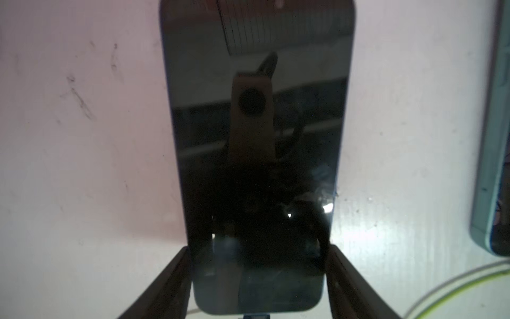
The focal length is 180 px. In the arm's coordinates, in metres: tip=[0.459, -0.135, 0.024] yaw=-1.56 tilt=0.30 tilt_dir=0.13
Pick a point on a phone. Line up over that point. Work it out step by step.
Phone: at (266, 264)
Going straight down, the gripper lands at: (256, 257)
Error right in the image ≈ 0.005 m
Error up in the image ≈ 0.006 m, ignoring height (the point only appears below the landing spot because of the viewpoint)
Image right, in the arm's axes = (cos(yaw), sin(yaw)) = (cos(-1.56), sin(-1.56)) = (0.011, -1.000)
Image up, in the arm's axes = (-sin(yaw), cos(yaw)) = (1.000, 0.011)
Move = error right × image right + error up × image up = 0.005 × (0.011, -1.000) + 0.006 × (1.000, 0.011) = (0.006, -0.005) m
Goal = tip + move = (0.459, -0.135) + (0.006, -0.005) = (0.465, -0.140) m
Distance to move = √(0.006² + (-0.005)²) = 0.008 m
Already lined up (within 0.02 m)? 0.008 < 0.02, so yes
